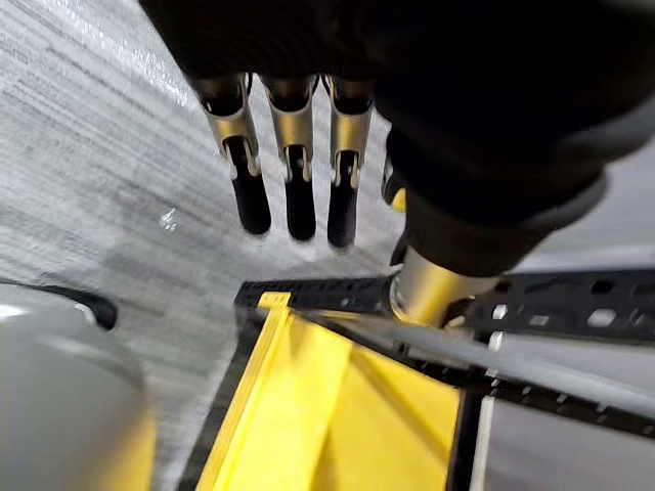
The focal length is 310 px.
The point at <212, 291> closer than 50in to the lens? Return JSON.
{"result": true}

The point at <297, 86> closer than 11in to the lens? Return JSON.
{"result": true}

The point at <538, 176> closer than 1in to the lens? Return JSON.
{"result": false}

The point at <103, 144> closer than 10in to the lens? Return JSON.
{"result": false}

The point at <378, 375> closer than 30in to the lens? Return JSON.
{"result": true}

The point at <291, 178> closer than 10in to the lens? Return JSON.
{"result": true}

